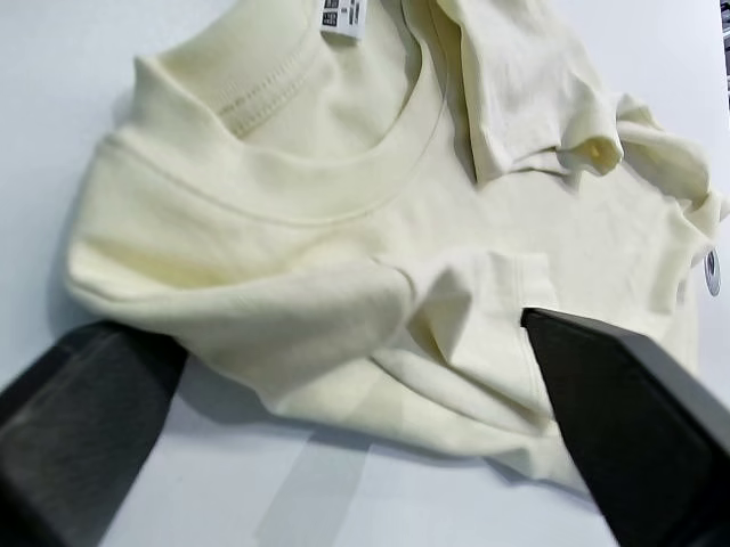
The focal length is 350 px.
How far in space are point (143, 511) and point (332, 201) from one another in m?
0.098

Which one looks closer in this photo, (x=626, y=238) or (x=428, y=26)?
(x=428, y=26)

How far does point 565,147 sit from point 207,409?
0.201m

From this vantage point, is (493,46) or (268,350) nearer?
(268,350)

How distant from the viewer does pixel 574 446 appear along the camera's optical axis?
0.243ft

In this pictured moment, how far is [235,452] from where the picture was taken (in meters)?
0.104

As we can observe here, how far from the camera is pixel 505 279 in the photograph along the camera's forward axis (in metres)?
0.146

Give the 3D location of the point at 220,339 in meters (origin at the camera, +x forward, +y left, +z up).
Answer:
(0.074, 0.031, -0.010)

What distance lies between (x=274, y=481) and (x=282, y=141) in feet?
0.342

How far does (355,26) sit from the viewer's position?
12.8 centimetres

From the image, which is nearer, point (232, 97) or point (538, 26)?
point (232, 97)

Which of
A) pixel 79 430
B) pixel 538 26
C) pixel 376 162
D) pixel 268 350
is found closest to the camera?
pixel 79 430

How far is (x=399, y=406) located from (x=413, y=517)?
0.053 m

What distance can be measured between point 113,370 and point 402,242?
88 millimetres

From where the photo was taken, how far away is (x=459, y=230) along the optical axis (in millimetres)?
139

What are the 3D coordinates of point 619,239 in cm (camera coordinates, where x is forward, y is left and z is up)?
(21.0, -15.4, 3.2)

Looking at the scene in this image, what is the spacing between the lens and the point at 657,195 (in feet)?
0.785

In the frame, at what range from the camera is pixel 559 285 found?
0.175 metres

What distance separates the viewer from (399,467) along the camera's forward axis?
0.398 ft

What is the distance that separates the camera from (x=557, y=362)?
8.2 cm

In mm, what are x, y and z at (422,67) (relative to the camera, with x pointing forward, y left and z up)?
(140, -23, 91)

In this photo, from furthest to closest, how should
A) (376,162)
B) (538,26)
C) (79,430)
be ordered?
(538,26)
(376,162)
(79,430)

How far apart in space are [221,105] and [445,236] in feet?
0.281
